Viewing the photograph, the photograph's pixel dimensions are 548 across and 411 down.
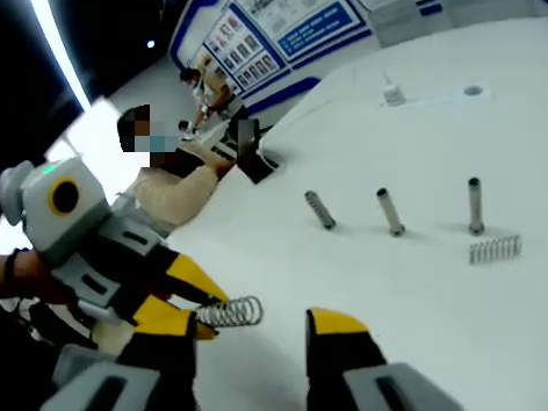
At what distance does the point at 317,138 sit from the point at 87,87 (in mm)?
4592

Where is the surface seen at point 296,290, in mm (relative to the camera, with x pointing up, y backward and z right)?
(-96, -264, 27)

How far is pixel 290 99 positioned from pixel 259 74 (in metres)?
0.552

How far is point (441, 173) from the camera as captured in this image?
241 mm

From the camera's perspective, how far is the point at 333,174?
0.392 m

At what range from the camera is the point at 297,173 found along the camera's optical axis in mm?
473

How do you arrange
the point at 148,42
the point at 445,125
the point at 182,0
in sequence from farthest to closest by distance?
the point at 148,42, the point at 182,0, the point at 445,125

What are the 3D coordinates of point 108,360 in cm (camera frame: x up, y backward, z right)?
(-19.7, -20.4, -19.8)

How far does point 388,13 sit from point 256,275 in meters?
1.976

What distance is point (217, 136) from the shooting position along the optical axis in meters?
2.046

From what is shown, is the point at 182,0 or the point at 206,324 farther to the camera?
the point at 182,0

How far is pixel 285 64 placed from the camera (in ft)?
8.481

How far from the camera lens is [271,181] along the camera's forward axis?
52.6cm

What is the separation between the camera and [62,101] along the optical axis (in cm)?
254.1

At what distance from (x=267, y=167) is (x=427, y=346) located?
495 mm

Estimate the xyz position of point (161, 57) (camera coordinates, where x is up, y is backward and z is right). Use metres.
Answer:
(2.860, -3.703, -2.106)

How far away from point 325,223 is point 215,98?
2125 millimetres

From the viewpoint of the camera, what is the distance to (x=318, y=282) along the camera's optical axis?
254 mm

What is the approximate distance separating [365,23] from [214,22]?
2.032 m

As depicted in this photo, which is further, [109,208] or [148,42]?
[148,42]

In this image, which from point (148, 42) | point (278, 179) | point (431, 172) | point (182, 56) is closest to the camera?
point (431, 172)

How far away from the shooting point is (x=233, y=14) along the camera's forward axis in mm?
2256

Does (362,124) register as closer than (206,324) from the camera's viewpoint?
No
